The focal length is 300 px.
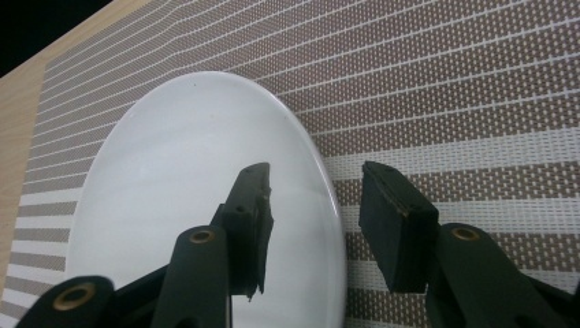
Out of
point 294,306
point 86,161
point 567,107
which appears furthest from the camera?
point 86,161

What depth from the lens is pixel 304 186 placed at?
0.129m

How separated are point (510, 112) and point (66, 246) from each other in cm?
31.1

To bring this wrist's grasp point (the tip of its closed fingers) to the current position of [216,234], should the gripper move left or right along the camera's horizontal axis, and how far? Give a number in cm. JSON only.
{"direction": "left", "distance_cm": 2.6}

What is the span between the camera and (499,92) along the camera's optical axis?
0.359 ft

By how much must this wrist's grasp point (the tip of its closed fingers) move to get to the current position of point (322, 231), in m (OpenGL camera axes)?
(0.004, -0.020, -0.007)

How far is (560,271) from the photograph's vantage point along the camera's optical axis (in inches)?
3.65

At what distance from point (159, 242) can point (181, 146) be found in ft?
0.195

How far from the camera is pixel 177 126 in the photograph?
0.609ft

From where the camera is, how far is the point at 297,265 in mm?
130

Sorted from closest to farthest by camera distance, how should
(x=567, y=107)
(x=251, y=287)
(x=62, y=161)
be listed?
(x=251, y=287)
(x=567, y=107)
(x=62, y=161)

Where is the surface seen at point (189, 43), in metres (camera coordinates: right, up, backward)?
(-0.071, 0.086, -0.209)

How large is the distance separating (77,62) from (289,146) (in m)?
0.287

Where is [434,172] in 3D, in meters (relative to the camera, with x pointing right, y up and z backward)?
(0.056, -0.003, -0.116)

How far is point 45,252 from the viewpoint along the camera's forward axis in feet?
0.853

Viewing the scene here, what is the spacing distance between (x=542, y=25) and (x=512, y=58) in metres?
0.014

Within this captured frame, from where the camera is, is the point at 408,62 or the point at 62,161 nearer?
the point at 408,62

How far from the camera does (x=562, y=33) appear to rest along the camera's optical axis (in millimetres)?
103

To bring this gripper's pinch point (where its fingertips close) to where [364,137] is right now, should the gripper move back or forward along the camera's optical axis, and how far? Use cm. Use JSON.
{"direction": "forward", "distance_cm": 2.0}

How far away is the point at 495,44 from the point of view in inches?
4.45

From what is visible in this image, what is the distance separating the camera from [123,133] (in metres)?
0.201

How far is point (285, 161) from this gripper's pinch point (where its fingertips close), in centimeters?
2.9

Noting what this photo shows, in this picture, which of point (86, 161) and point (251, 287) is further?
point (86, 161)

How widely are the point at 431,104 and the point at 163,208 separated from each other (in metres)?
0.158

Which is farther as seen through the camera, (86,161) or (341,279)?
(86,161)

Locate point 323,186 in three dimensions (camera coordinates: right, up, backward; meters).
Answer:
(0.013, -0.009, -0.118)

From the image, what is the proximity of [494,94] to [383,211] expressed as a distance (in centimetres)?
7.1
